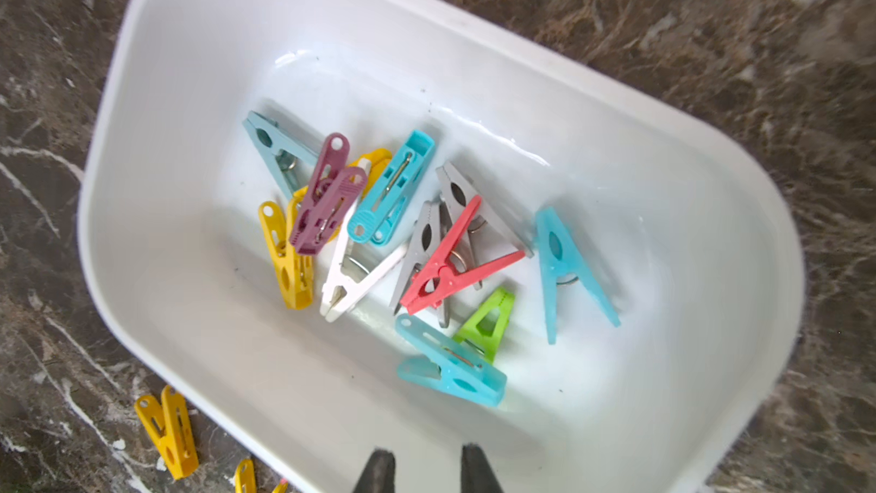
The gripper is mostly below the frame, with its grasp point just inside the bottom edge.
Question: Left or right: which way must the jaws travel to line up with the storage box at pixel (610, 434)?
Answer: Right

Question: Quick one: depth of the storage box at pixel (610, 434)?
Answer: 148 mm

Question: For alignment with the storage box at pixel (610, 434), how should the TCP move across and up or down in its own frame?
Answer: Right 74 mm / down 37 mm

